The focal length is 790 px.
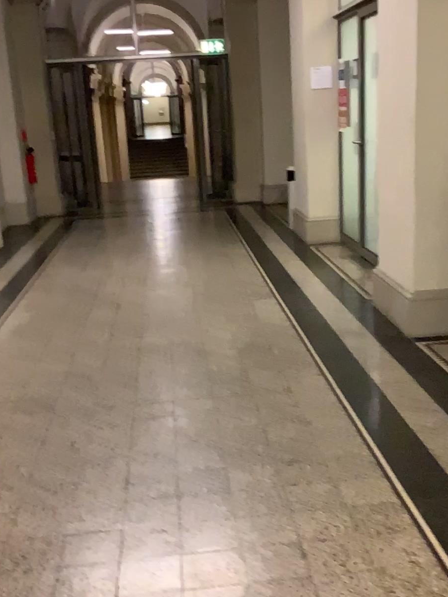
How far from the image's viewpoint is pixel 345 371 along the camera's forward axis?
4.18 metres

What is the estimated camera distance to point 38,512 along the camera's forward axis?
292 cm

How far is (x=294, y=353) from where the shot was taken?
4547 millimetres

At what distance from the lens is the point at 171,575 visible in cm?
248

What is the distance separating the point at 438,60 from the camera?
175 inches

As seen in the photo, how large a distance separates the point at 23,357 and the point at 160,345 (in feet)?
2.70

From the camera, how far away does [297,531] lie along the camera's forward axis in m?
2.69

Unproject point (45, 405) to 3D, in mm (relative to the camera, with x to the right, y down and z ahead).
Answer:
(-900, 539, 3983)

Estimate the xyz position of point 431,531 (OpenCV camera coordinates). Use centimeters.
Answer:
(69, 78, 262)

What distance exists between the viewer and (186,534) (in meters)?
2.71

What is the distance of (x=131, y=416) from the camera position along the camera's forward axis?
379 centimetres

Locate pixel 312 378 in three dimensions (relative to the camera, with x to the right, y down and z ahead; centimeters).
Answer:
(47, 42, 413)

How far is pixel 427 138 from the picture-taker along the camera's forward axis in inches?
180
